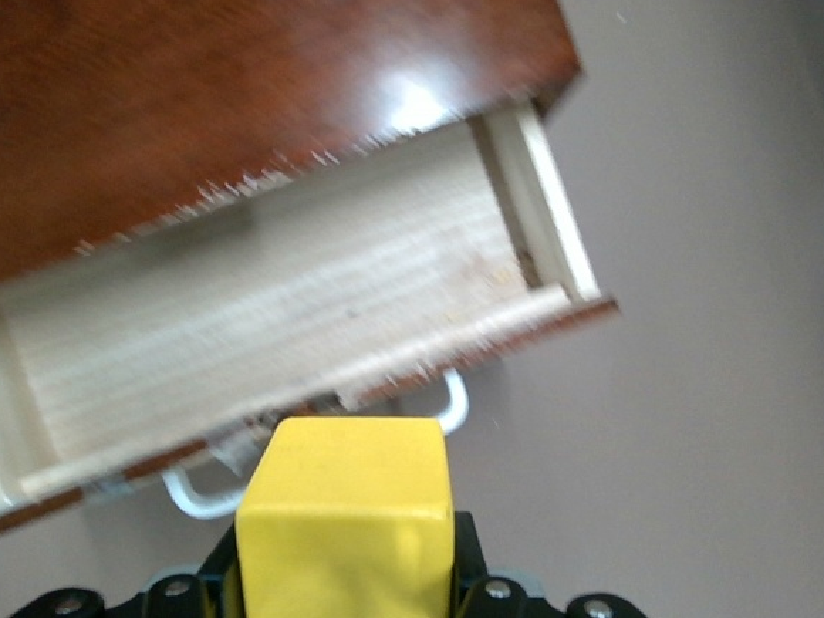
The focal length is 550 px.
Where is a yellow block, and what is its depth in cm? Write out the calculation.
Location: (344, 517)
Endpoints: (239, 547), (452, 547)
Span in pixels = 452 - 239 = 213 px
Real span: about 4.9 cm
Depth = focal length * real span / span in pixels = 550 * 4.9 / 213 = 12.7 cm
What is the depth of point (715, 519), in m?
0.460
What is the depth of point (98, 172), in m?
0.232
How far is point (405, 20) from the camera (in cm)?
23.8
